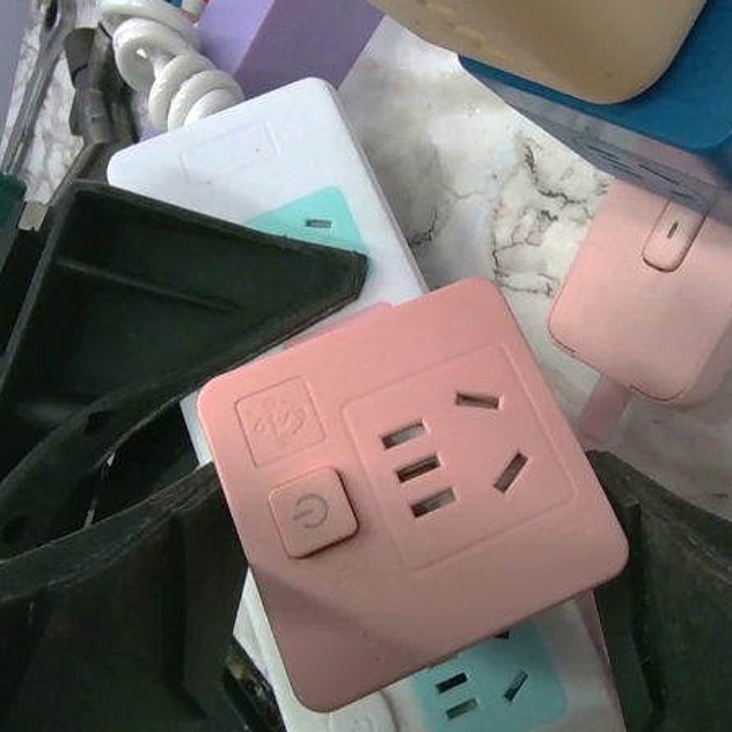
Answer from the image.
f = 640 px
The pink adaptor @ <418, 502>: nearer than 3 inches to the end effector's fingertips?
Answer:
Yes.
